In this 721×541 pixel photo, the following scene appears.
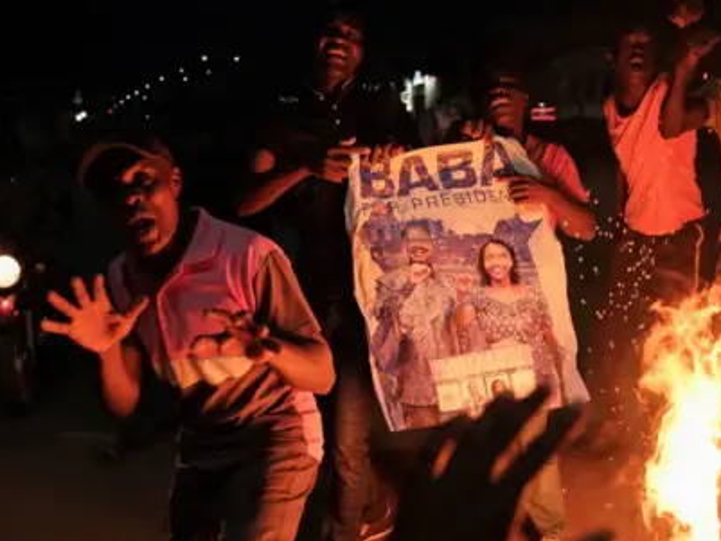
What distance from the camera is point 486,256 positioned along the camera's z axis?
441cm

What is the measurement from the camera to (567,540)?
15.4 ft

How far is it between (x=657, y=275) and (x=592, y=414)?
916mm

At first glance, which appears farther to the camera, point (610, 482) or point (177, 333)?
point (610, 482)

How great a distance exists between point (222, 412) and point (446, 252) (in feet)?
4.58

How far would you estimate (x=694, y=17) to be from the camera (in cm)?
492

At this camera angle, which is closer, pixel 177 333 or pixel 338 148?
pixel 177 333

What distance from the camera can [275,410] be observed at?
3370 mm

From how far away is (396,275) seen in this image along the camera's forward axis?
172 inches

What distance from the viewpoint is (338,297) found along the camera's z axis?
445 cm

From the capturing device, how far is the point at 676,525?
406 cm

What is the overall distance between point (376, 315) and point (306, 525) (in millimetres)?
1491

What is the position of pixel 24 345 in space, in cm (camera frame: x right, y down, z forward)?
(-232, 52, 754)

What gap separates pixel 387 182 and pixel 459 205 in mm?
307

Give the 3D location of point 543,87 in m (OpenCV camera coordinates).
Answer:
(5.91, -5.91, 35.44)

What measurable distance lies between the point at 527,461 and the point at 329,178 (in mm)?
2587

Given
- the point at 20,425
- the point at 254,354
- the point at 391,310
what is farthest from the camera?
the point at 20,425

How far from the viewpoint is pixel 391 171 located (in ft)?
14.7

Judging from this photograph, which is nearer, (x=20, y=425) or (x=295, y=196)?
(x=295, y=196)

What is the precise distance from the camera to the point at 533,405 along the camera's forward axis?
2143mm

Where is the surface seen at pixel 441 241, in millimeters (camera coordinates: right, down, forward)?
(326, -116, 4415)

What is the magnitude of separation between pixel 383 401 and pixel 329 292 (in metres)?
0.51

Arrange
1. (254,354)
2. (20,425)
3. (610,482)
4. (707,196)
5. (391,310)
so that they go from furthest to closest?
1. (707,196)
2. (20,425)
3. (610,482)
4. (391,310)
5. (254,354)
